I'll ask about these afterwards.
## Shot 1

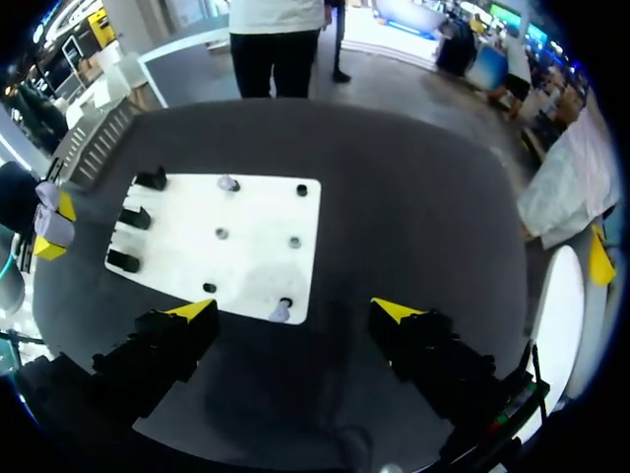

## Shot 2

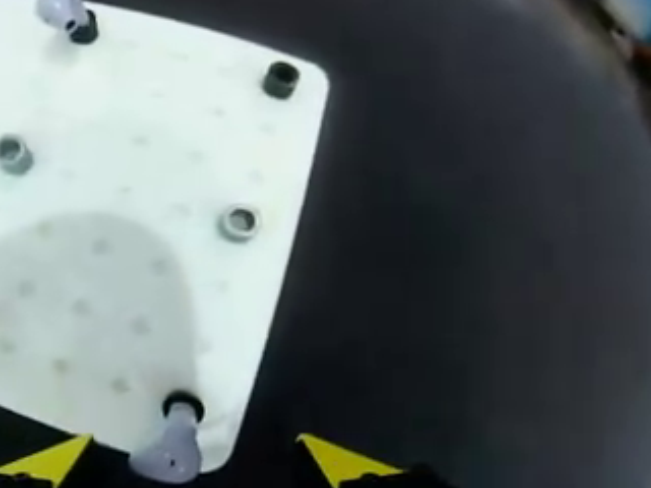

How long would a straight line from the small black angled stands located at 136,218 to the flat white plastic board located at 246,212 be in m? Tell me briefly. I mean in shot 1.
About 0.150 m.
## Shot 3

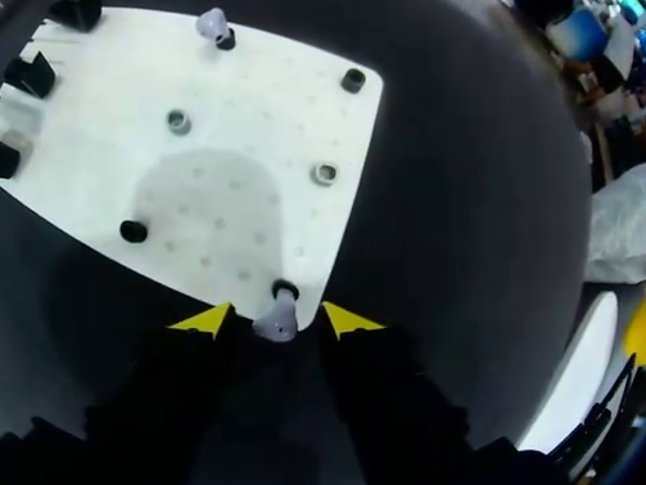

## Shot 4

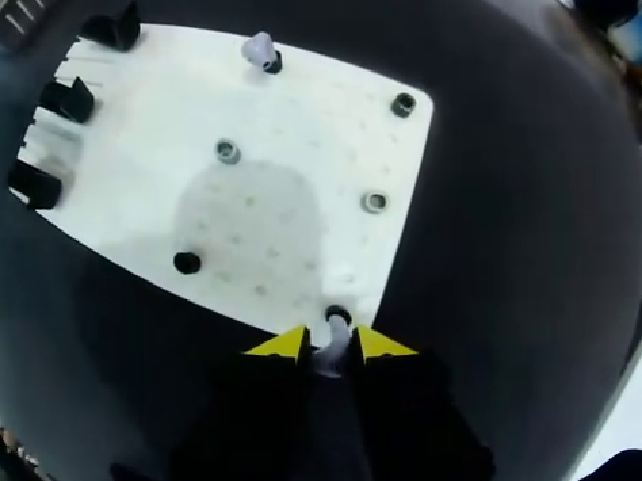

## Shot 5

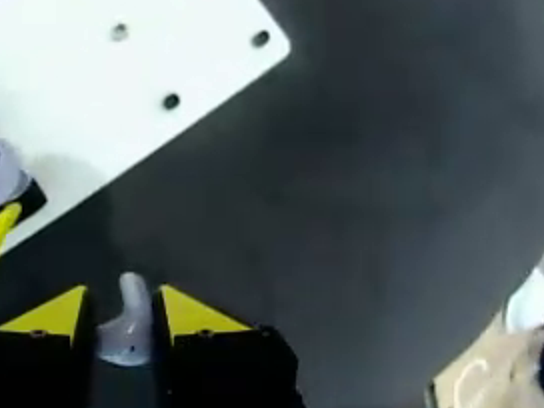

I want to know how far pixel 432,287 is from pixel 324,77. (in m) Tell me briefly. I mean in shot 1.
Around 1.822 m, point to point.
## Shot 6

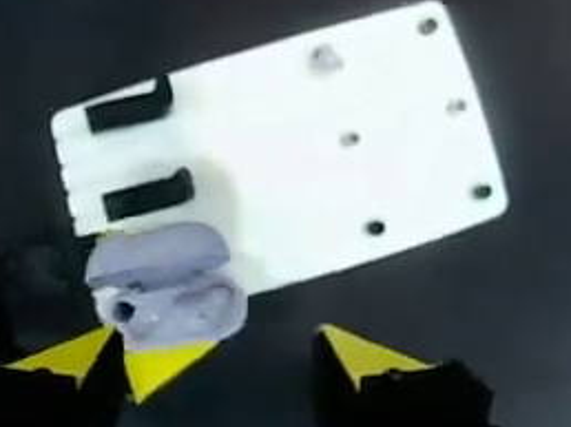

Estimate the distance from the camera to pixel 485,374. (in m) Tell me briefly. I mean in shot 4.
The camera is 0.156 m from pixel 485,374.
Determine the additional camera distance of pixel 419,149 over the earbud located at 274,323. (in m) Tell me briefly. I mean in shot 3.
Roughly 0.058 m farther from the camera.
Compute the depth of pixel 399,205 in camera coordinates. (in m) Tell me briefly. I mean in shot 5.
I'd estimate 0.342 m.
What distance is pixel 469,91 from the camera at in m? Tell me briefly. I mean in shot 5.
Pixel 469,91 sits about 0.359 m away.
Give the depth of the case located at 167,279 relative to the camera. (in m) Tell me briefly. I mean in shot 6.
Depth: 0.147 m.
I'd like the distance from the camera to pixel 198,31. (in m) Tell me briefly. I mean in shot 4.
Roughly 0.143 m.
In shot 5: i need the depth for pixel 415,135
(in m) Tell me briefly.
I'd estimate 0.342 m.
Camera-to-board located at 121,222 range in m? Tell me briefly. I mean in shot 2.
It's 0.127 m away.
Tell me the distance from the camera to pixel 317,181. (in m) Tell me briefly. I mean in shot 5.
Pixel 317,181 sits about 0.316 m away.
